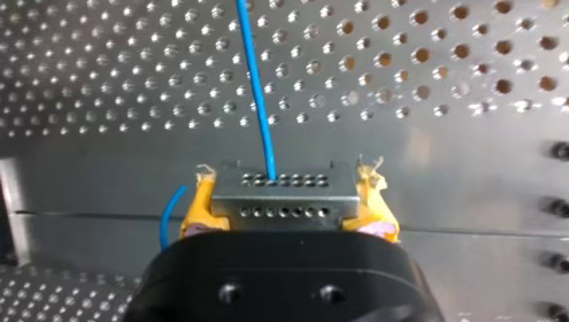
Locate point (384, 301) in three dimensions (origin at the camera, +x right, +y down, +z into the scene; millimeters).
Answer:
(18, 24, 70)

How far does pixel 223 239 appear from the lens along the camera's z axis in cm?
8.5

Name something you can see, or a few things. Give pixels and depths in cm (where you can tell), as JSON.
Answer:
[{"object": "blue cable", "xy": [259, 86]}, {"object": "grey connector", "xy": [282, 192], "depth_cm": 11.9}]

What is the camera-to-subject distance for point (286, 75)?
0.25m

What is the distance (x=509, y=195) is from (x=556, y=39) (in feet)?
0.27

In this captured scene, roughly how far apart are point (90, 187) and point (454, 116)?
27.2 centimetres

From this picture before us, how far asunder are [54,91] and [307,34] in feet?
0.69

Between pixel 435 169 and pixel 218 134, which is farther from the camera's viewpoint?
pixel 218 134

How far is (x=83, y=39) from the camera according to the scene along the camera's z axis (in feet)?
0.97

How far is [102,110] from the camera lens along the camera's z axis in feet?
1.00

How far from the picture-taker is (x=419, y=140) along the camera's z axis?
22.9 centimetres

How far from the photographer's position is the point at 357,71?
0.23m

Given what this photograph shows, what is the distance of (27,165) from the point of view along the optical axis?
34.3cm

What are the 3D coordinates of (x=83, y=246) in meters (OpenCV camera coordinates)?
(-0.167, 0.068, 0.339)

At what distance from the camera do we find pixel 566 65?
198mm

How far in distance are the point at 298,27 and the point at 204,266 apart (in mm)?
193

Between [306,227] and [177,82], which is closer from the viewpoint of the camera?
[306,227]

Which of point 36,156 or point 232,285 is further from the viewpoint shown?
point 36,156
